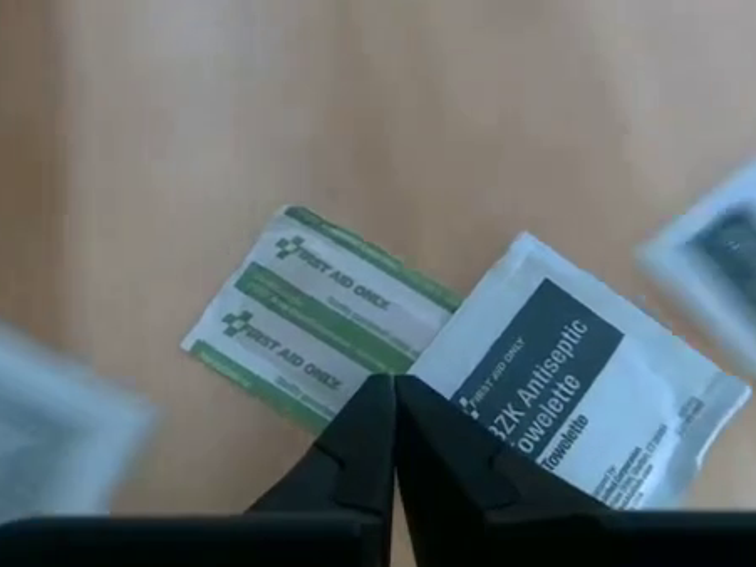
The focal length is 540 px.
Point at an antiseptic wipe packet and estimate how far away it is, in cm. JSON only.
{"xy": [555, 361], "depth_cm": 11.1}
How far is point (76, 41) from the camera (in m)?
0.120
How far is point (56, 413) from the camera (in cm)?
10.1
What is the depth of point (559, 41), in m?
0.130
